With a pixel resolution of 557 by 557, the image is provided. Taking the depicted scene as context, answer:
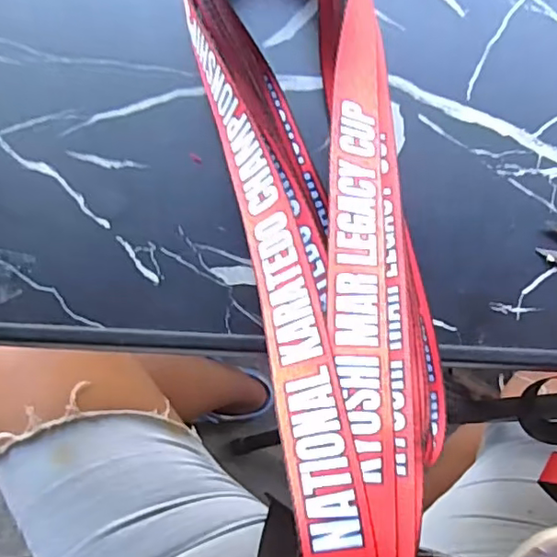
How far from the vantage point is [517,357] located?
0.849ft

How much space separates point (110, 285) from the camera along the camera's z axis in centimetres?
28.3

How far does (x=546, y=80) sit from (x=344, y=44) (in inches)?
4.41

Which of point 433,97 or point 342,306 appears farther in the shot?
point 433,97

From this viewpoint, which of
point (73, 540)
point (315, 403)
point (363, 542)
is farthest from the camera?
point (73, 540)

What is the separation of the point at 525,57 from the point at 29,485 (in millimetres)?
457

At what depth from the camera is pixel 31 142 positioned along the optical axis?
0.309 meters

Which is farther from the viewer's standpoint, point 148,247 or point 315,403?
point 148,247

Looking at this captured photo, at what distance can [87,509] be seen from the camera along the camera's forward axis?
1.467 feet

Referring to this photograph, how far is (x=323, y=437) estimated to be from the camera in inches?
7.54

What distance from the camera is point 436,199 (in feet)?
0.939

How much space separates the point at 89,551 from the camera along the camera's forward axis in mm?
442

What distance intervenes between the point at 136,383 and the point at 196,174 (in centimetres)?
27.5

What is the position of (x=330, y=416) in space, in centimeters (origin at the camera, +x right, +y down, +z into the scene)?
(1.9, 5.0, 19.6)

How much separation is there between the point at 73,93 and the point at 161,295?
11.3cm

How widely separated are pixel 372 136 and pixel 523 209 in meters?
0.084

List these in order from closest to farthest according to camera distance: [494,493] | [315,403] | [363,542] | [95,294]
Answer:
[363,542]
[315,403]
[95,294]
[494,493]

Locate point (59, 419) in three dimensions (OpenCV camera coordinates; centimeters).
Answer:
(-16.9, 11.6, 47.4)

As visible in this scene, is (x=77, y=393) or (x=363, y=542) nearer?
(x=363, y=542)

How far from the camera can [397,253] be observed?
0.251 meters

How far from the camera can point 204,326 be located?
0.272 metres

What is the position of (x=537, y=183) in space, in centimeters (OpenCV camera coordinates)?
(13.2, -4.6, 28.4)

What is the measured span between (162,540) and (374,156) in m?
0.343
